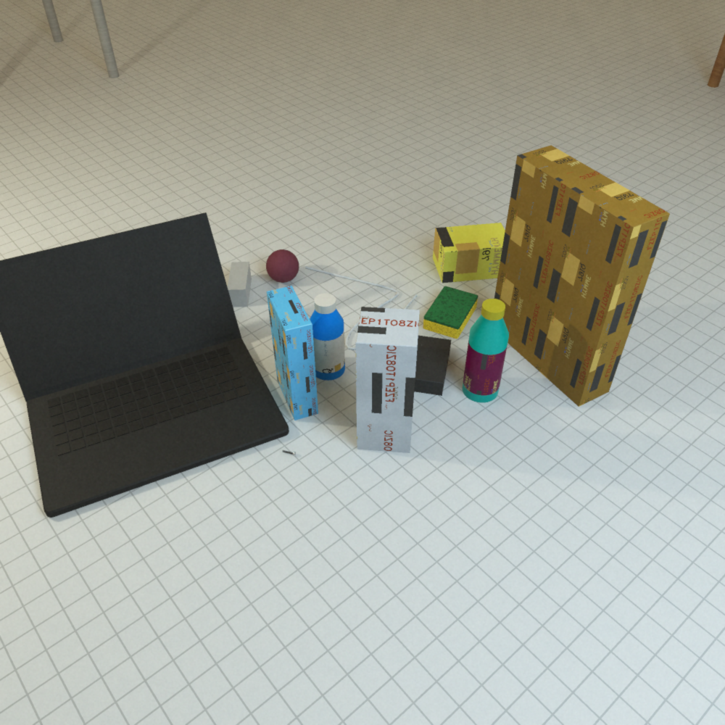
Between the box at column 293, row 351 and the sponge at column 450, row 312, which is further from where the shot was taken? the sponge
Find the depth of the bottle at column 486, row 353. 92.1 cm
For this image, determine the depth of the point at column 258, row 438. 92.1 cm
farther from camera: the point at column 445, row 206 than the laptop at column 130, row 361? yep
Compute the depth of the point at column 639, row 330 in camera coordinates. 110.0 cm
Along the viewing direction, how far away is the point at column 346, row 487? 87.7 cm
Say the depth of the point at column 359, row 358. 80.9 cm
